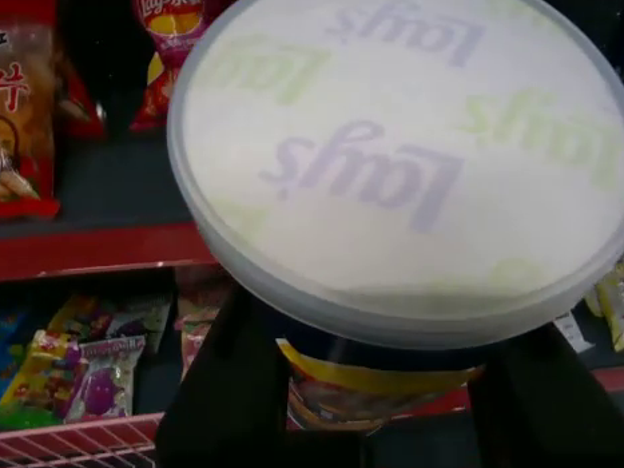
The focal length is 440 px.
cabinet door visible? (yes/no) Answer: No.
How far apart, point to point, are the point at 38,129 and the shelf at 44,250? Answer: 13.1 cm.
Please estimate how far the point at 128,384 lies from the point at 197,285. Answer: 21.8 cm.
